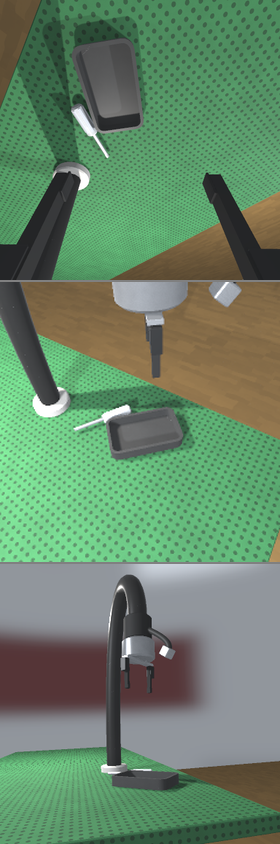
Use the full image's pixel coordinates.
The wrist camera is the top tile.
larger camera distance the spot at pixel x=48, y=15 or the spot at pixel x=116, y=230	the spot at pixel x=116, y=230
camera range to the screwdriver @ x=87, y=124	0.320 m
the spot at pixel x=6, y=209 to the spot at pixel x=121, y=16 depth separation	0.249 m
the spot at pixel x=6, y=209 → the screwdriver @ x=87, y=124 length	0.433 m
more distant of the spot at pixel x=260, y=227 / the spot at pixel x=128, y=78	the spot at pixel x=260, y=227
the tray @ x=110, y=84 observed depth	0.298 m
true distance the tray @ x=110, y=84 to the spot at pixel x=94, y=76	0.031 m
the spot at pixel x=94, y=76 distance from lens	0.289 m
